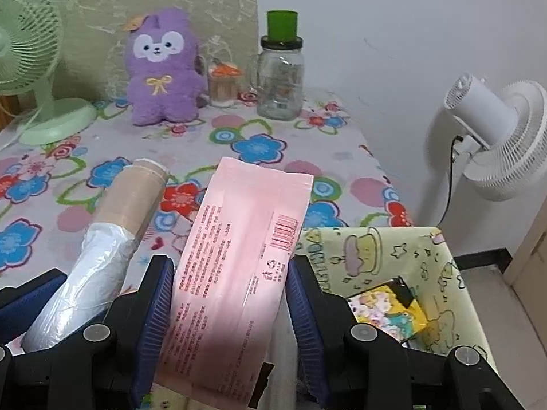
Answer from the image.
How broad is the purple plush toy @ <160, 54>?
about 12.4 centimeters
